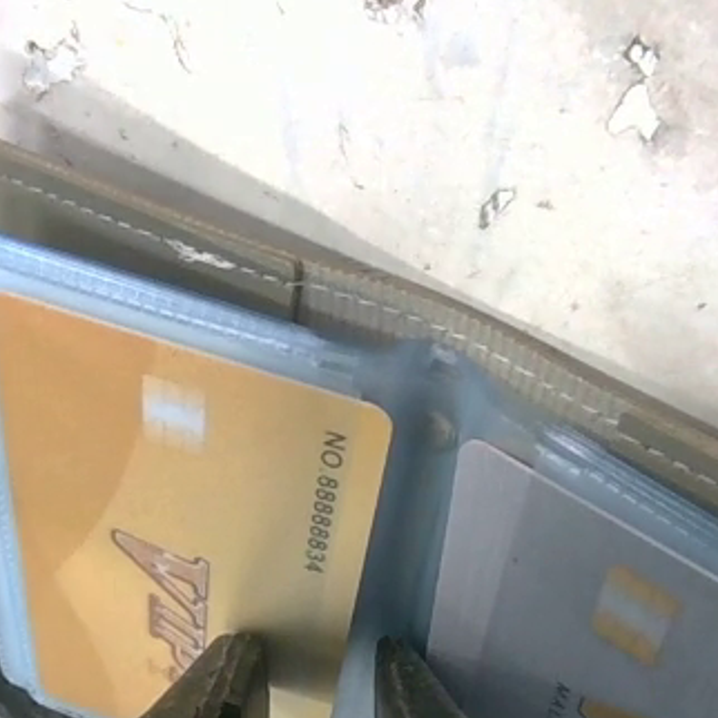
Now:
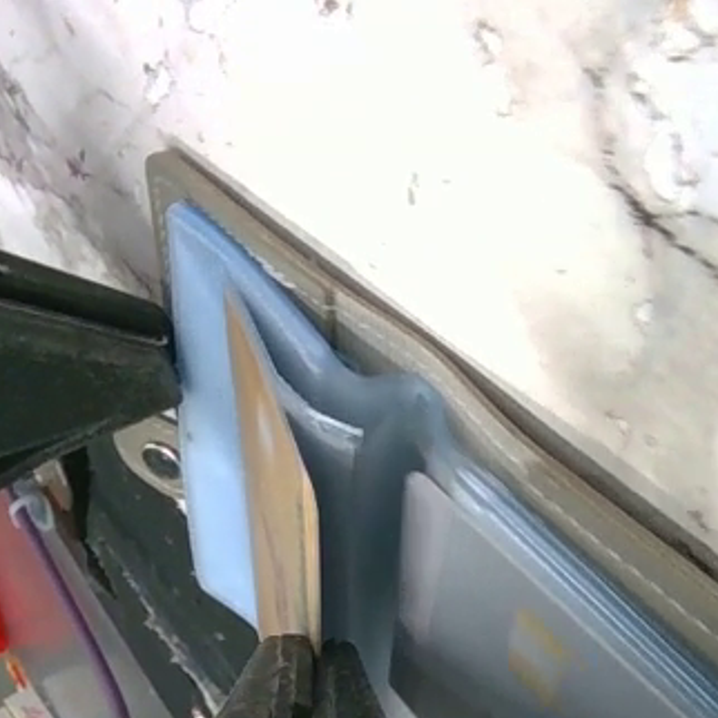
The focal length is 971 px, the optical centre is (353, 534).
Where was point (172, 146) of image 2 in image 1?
[59, 140]
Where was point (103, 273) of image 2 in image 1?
out of view
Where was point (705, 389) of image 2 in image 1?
out of view
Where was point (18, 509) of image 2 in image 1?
out of view
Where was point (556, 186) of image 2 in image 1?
[714, 218]
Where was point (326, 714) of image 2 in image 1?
on the gripper
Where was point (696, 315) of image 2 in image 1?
out of view
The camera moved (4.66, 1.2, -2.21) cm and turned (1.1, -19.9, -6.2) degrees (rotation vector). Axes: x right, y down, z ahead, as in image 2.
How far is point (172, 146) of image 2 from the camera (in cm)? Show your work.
Same point in image 1: (59, 140)
Lens distortion: small
Without the rotation = (59, 140) rotated by (-1.1, 19.9, 6.2) degrees = (446, 165)
Disparity in x = 446 − 172 = 274 px
Pixels from centre = 446 − 353 = 93 px
Depth = (focal length × move right − pixels from centre × move ahead) / disparity = (971 × 4.66 − 93 × (-2.21)) / 274 = (4524.86 − (-205.53)) / 274 = 4730.39 / 274 = 17.3 cm
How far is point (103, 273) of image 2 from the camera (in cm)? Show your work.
Same point in image 1: out of view, so can't triangulate
Depth by eye ≈ 22.8 cm
